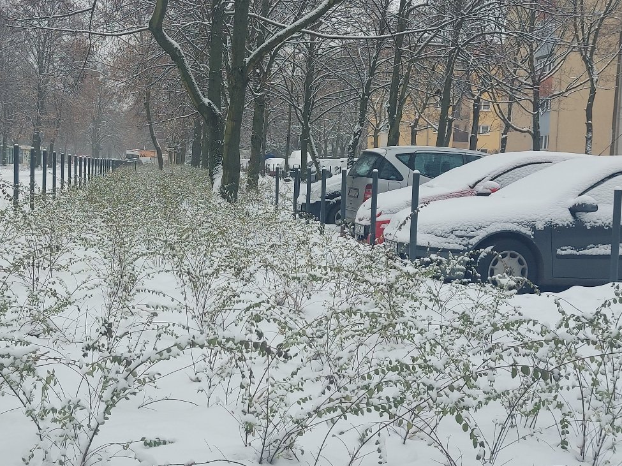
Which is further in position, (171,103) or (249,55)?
(171,103)

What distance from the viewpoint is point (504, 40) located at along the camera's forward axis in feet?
60.8

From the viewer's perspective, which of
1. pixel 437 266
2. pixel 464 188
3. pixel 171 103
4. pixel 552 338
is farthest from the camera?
pixel 171 103

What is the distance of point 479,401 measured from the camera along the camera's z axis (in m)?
3.48

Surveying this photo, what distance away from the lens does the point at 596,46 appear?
31.3 metres

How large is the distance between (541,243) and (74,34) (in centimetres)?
1165

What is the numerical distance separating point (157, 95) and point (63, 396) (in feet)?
93.5

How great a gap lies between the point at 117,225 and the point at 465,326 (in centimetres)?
509

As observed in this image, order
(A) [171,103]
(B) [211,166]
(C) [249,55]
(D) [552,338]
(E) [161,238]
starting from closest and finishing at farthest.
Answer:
(D) [552,338]
(E) [161,238]
(C) [249,55]
(B) [211,166]
(A) [171,103]

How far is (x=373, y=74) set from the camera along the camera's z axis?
76.5 feet

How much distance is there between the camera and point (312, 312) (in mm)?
6590

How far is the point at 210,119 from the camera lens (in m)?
17.2

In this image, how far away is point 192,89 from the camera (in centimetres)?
1611

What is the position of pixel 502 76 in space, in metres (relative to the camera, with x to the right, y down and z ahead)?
(6.96, -5.72, 28.07)

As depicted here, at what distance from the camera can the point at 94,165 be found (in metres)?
39.5

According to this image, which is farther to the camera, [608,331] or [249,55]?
[249,55]

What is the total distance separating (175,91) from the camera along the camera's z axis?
26539 millimetres

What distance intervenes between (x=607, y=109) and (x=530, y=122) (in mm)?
4862

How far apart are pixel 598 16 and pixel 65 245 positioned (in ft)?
80.5

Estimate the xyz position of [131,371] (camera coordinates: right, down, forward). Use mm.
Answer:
(-776, 598, 3187)

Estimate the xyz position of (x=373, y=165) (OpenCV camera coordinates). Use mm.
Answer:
(1082, -1182, 13228)

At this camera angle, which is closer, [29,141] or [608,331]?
[608,331]

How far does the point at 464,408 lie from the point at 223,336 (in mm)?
1101
